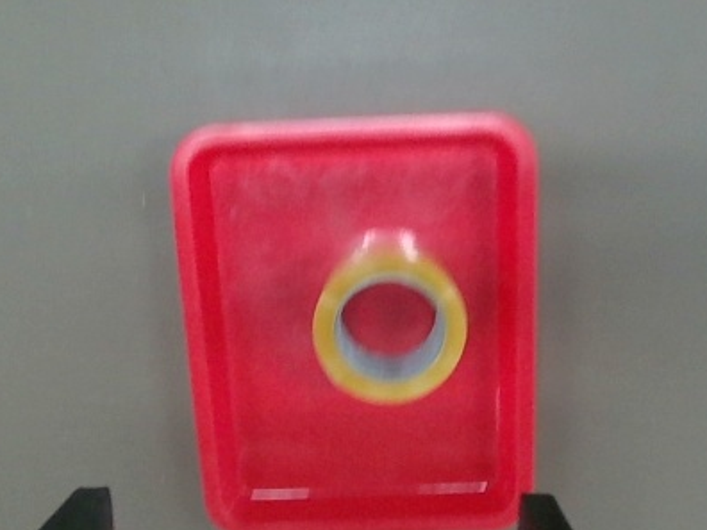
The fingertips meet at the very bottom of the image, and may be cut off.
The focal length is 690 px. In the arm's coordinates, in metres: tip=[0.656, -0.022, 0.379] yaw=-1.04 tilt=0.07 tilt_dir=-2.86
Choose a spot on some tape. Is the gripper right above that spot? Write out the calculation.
Tape: pixel (390, 336)
Going straight down, the gripper lands at: (356, 247)
Offset right in the image ≈ 0.026 m
Offset up in the image ≈ -0.073 m
Image right, in the arm's axes = (cos(yaw), sin(yaw)) = (cos(-1.04), sin(-1.04)) = (0.506, -0.862)
Image up, in the arm's axes = (-sin(yaw), cos(yaw)) = (0.862, 0.506)
Move = offset right × image right + offset up × image up = 0.026 × (0.506, -0.862) + (-0.073) × (0.862, 0.506) = (-0.050, -0.059) m
New position = tip + move = (0.656, -0.022) + (-0.050, -0.059) = (0.606, -0.081) m
Distance to move = √((-0.050)² + (-0.059)²) = 0.077 m
Lined up (within 0.02 m)? 0.077 ≥ 0.02, so no
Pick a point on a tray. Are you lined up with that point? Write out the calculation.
Tray: pixel (254, 361)
Going straight down, the gripper lands at: (356, 247)
Offset right in the image ≈ -0.084 m
Offset up in the image ≈ -0.093 m
Image right, in the arm's axes = (cos(yaw), sin(yaw)) = (cos(-1.04), sin(-1.04)) = (0.506, -0.862)
Image up, in the arm's axes = (-sin(yaw), cos(yaw)) = (0.862, 0.506)
Move = offset right × image right + offset up × image up = -0.084 × (0.506, -0.862) + (-0.093) × (0.862, 0.506) = (-0.123, 0.025) m
New position = tip + move = (0.656, -0.022) + (-0.123, 0.025) = (0.533, 0.003) m
Distance to move = √((-0.123)² + 0.025²) = 0.126 m
Lined up (within 0.02 m)? 0.126 ≥ 0.02, so no
